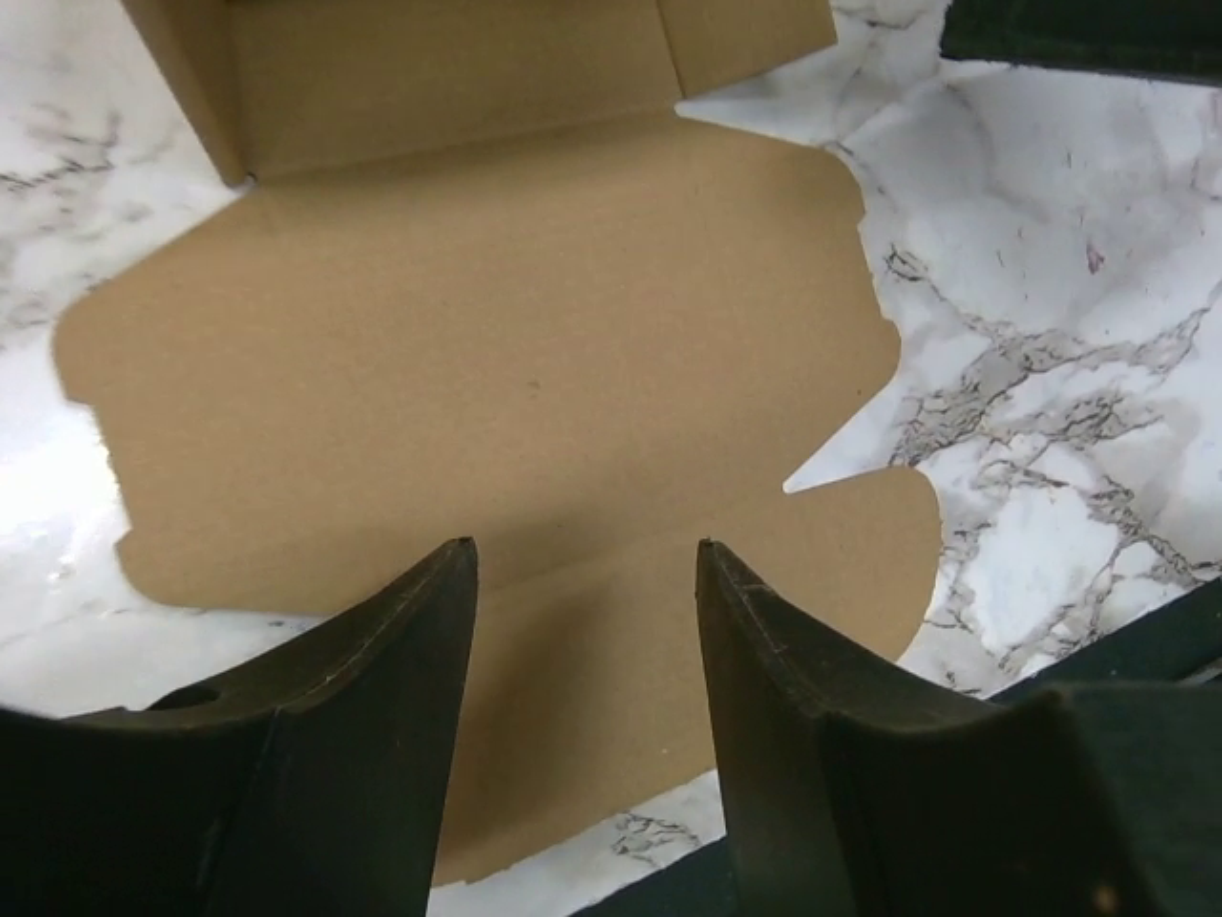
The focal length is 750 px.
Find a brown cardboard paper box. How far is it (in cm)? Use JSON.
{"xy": [531, 314], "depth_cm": 17.7}
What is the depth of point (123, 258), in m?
0.154
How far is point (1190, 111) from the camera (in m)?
0.240
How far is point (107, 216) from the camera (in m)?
0.153
